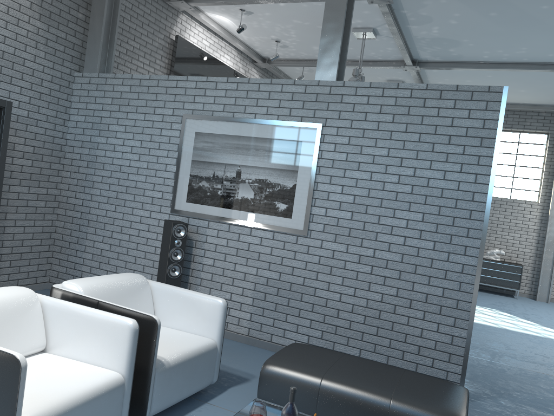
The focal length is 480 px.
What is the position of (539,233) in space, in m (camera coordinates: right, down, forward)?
(5.48, 0.53, 10.03)

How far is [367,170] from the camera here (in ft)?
13.5

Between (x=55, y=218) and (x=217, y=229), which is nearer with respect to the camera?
(x=217, y=229)

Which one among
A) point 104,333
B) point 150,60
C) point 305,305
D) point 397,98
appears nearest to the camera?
point 104,333

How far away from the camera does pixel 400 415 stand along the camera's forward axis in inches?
110

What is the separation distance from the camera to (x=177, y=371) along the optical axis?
9.54ft

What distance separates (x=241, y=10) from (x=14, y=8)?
3.14 metres

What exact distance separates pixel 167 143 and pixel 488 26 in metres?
4.51

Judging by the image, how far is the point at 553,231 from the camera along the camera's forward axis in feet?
32.0

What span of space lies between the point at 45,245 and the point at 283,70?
624 centimetres

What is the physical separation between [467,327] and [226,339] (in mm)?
2153

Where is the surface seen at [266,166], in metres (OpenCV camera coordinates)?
(-0.10, -0.39, 4.48)

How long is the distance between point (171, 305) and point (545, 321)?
668cm

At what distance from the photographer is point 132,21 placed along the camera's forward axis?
6.21 metres

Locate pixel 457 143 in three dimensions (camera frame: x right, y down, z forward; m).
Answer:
(1.45, -0.51, 3.84)

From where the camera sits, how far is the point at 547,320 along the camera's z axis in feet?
25.5

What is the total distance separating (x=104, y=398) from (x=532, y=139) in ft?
34.2

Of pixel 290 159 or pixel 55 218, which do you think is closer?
pixel 290 159

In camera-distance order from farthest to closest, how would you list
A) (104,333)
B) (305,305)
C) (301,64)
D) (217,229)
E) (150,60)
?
(301,64) → (150,60) → (217,229) → (305,305) → (104,333)

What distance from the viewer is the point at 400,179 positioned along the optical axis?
4008 mm

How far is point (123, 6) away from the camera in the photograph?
19.7 ft

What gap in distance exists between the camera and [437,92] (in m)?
3.91

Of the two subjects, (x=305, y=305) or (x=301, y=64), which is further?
(x=301, y=64)
